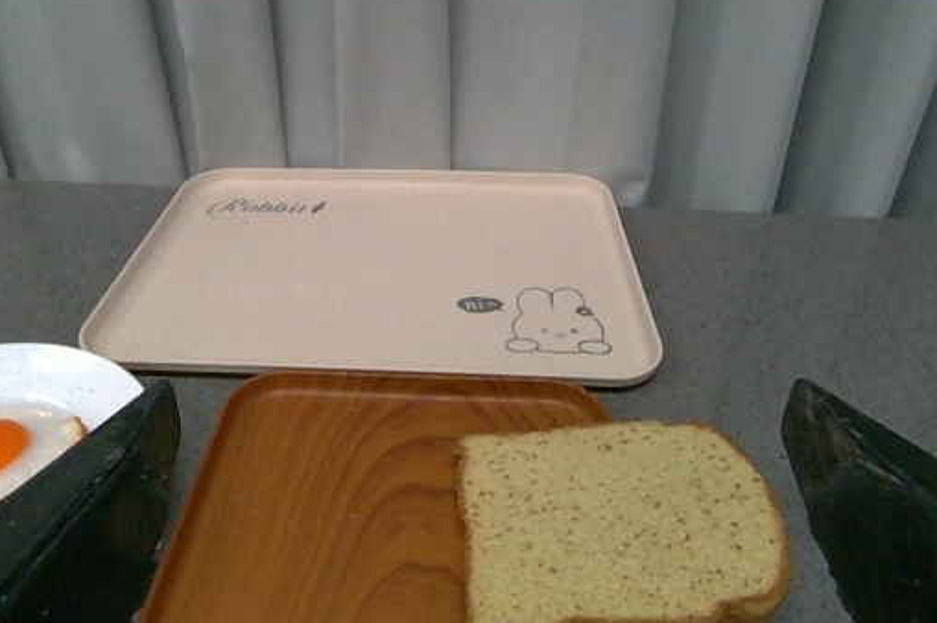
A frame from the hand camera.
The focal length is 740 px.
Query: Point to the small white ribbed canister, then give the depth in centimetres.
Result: Not in view.
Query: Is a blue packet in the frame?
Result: No.
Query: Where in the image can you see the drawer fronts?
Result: Drawer fronts not visible.
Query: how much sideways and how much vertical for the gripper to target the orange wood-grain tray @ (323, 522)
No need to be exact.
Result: Left: 5 cm; down: 24 cm.
